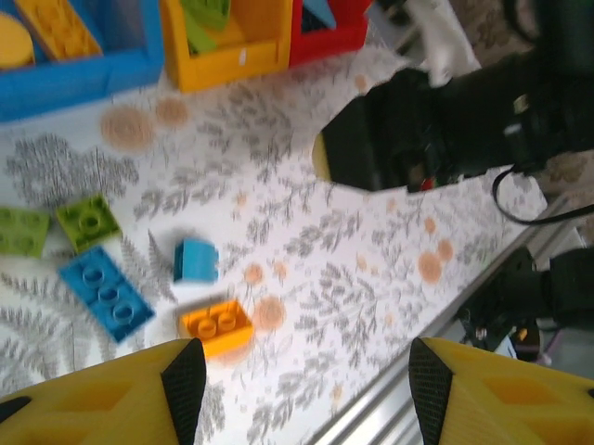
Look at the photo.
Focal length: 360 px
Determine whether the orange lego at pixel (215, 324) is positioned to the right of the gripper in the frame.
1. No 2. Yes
1
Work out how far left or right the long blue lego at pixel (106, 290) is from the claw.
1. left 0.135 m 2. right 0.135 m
1
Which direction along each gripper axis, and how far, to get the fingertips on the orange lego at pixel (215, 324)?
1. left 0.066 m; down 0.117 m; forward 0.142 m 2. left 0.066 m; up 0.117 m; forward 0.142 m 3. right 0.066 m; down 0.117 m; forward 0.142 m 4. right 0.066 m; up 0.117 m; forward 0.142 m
1
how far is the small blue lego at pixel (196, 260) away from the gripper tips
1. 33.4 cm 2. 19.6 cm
2
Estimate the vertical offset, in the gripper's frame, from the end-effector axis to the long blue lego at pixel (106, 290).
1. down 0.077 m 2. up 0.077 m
1
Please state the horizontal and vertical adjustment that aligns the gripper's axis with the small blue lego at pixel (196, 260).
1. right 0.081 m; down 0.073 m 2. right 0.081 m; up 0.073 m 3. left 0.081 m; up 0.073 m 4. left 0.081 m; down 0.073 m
4
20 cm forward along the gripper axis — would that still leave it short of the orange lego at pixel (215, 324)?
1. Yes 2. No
2
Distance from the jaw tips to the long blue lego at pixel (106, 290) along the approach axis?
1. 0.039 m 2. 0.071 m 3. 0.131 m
3
